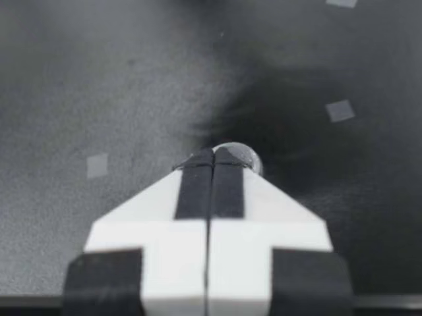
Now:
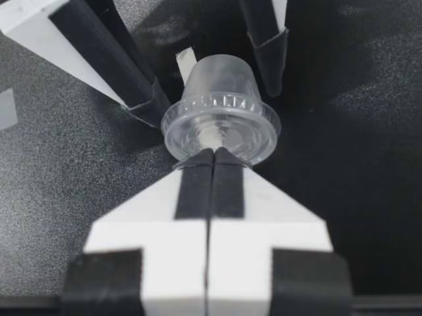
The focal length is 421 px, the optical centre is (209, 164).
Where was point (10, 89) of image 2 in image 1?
[106, 154]
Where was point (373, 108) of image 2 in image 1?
[315, 194]
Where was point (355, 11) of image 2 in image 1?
[311, 143]
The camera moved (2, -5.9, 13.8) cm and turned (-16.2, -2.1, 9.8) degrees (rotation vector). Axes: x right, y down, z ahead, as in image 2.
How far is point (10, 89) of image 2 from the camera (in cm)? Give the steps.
In image 1: (106, 154)
Lens distortion: small
Without the rotation = (106, 154) rotated by (16.2, 2.1, -9.8) degrees = (108, 49)
Shift in x = 108 - 10 = 98 px
Pixels from centre = 108 - 209 = -101 px
Depth = (focal length * move right - pixels from centre * move ahead) / shift = (421 * 2 - (-101) * 13.8) / 98 = (842 - (-1393.8)) / 98 = 2235.8 / 98 = 22.8 cm
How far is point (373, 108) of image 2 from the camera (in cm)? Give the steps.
In image 1: (315, 194)
Lens distortion: small
Without the rotation = (315, 194) rotated by (16.2, 2.1, -9.8) degrees = (328, 53)
Shift in y = 53 - 108 = -55 px
Pixels from centre = 53 - 164 = -111 px
Depth = (focal length * move down - pixels from centre * move ahead) / shift = (421 * (-5.9) - (-111) * 13.8) / (-55) = (-2483.9 - (-1531.8)) / (-55) = -952.1 / (-55) = 17.3 cm
